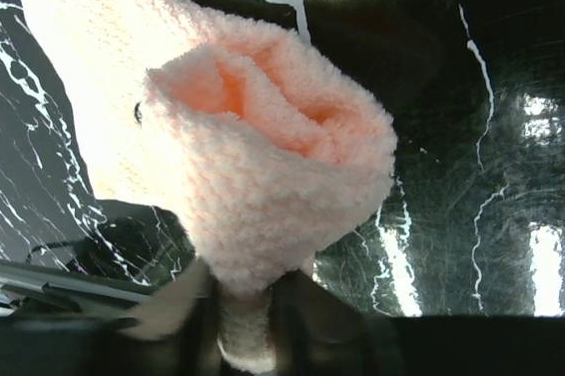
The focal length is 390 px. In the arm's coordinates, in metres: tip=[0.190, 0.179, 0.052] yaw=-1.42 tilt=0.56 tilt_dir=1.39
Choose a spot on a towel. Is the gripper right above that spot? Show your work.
Towel: at (216, 120)
Spot straight below the gripper: (294, 187)
Offset right in the image ≈ 0.003 m
Offset up in the image ≈ 0.063 m
Image right, in the arm's axes = (cos(yaw), sin(yaw)) = (cos(-1.42), sin(-1.42)) = (0.150, -0.989)
Image up, in the arm's axes = (-sin(yaw), cos(yaw)) = (0.989, 0.150)
Move = offset right × image right + offset up × image up = 0.003 × (0.150, -0.989) + 0.063 × (0.989, 0.150) = (0.063, 0.006) m
Goal = tip + move = (0.190, 0.179) + (0.063, 0.006) = (0.253, 0.185) m
Distance to move = √(0.063² + 0.006²) = 0.063 m
Lined up (within 0.02 m)? 0.063 ≥ 0.02, so no
